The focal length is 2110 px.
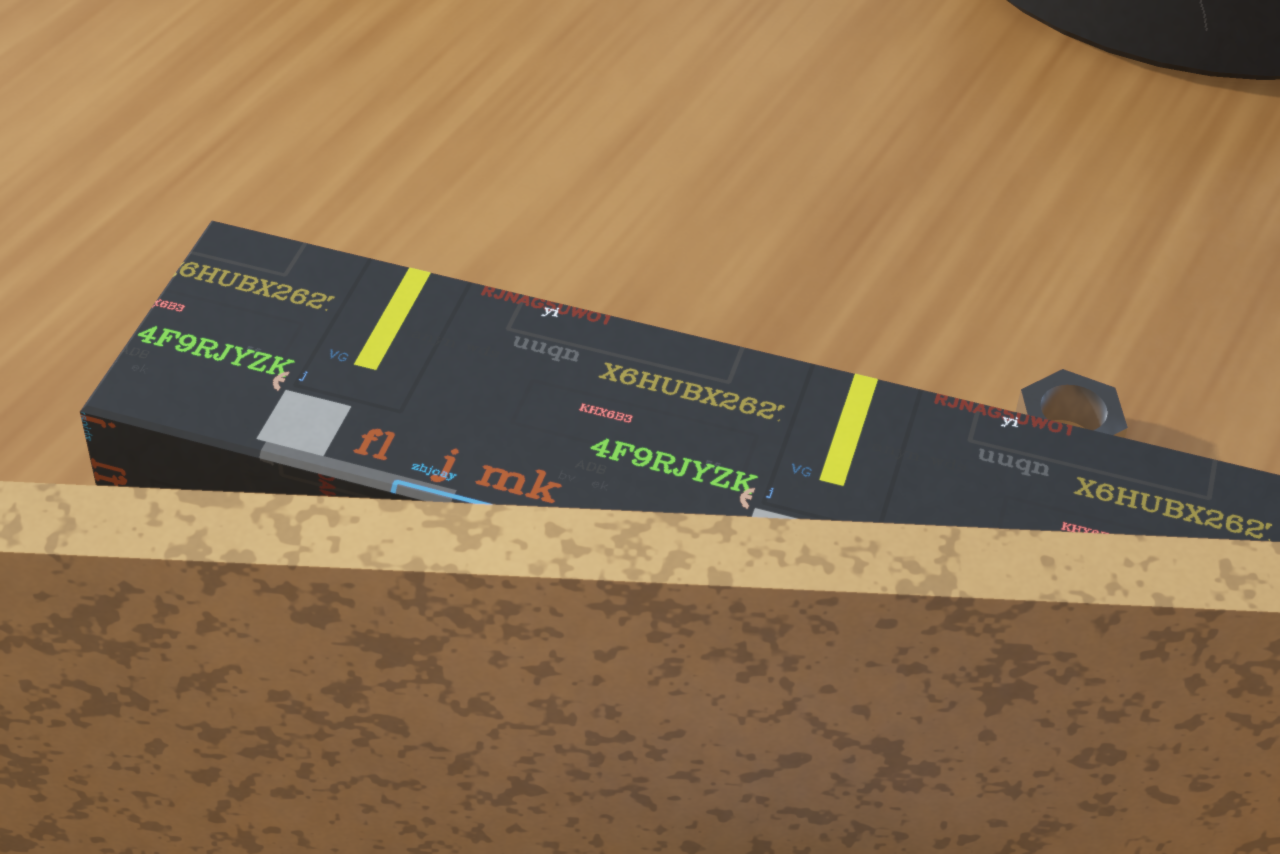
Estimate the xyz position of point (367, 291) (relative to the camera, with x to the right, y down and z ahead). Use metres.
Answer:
(-0.041, -0.020, 0.318)

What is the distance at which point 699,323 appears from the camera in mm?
371

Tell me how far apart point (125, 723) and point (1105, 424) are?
0.17 meters

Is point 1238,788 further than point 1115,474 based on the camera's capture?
No

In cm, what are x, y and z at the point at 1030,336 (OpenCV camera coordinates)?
(6.9, -1.6, 37.2)

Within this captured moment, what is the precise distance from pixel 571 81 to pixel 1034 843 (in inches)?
7.99

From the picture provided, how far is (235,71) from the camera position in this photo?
416 millimetres

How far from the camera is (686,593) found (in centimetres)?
23.4

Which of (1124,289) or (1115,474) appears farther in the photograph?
(1124,289)

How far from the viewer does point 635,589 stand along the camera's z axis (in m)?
0.23

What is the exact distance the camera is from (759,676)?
0.802 feet

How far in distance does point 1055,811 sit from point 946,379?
4.56 inches

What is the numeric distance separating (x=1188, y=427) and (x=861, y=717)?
13.2 cm

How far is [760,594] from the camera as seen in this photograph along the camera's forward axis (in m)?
0.23

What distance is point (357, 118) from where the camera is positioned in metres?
0.41

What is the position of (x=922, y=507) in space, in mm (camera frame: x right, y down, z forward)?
(39, 11, 293)

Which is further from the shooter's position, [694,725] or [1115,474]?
[1115,474]

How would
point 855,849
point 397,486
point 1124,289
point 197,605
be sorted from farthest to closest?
point 1124,289
point 397,486
point 855,849
point 197,605

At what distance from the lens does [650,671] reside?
0.24 metres

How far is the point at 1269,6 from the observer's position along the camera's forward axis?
0.41m

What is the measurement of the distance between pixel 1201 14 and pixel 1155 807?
0.20 meters

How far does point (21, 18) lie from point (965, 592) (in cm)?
26.9

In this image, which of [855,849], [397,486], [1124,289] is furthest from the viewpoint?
[1124,289]
